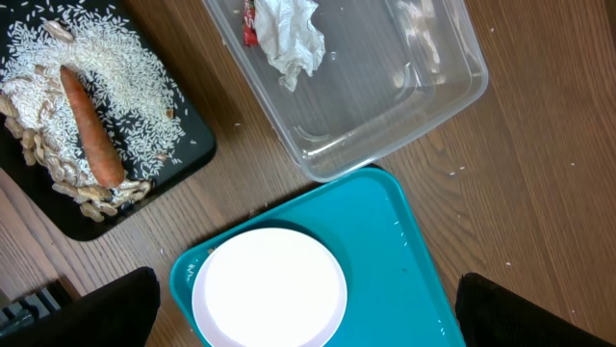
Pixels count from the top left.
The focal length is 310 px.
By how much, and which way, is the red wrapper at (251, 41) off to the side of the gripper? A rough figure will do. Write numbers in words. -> left six centimetres
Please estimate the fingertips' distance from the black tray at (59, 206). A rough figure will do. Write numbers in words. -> thirty-six centimetres
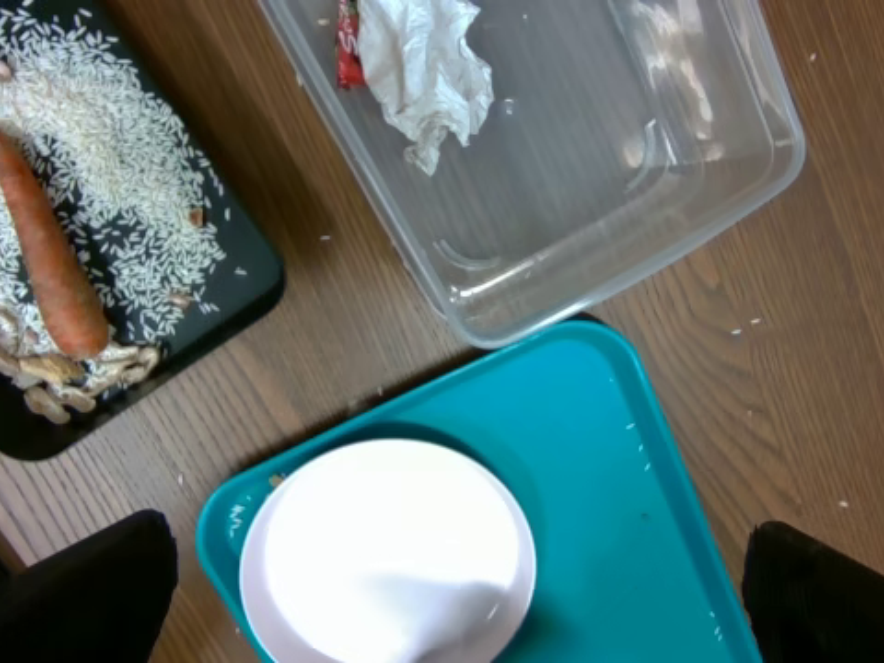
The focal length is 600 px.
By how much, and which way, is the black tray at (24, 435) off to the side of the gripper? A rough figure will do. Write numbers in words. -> left twenty-five centimetres
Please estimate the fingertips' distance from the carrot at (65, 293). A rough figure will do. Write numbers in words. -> thirty-one centimetres
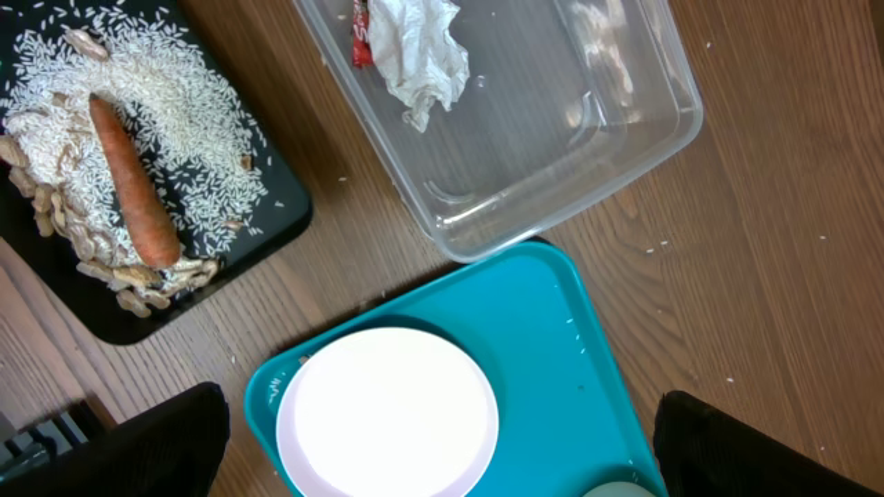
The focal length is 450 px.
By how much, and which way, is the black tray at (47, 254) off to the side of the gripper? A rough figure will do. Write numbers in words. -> left twenty-eight centimetres
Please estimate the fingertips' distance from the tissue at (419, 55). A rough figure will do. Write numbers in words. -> twenty-six centimetres
